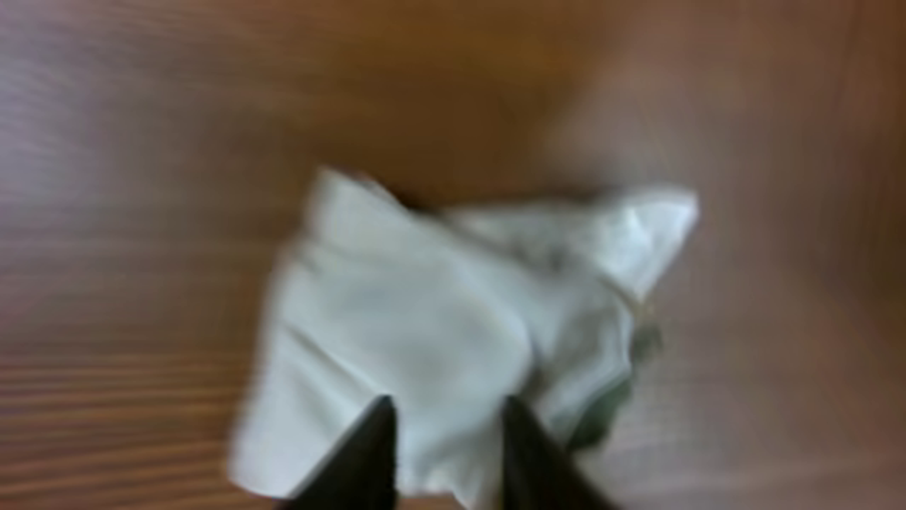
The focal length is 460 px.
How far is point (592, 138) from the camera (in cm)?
23.5
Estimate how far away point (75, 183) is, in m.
0.171
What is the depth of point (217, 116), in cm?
18.3
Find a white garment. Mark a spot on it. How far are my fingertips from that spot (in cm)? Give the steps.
Where the fingertips would meet: pixel (449, 418), depth ≈ 9.5 cm
White garment: pixel (435, 310), depth ≈ 22.2 cm
Forward = object depth - fingertip depth = 22.2 - 9.5 = 12.7 cm
Right of the fingertips ≈ -0.8 cm
Down from the fingertips ≈ -0.7 cm
Straight-line distance = sqrt(forward^2 + right^2 + down^2) = sqrt(12.7^2 + (-0.8)^2 + (-0.7)^2) = 12.7 cm
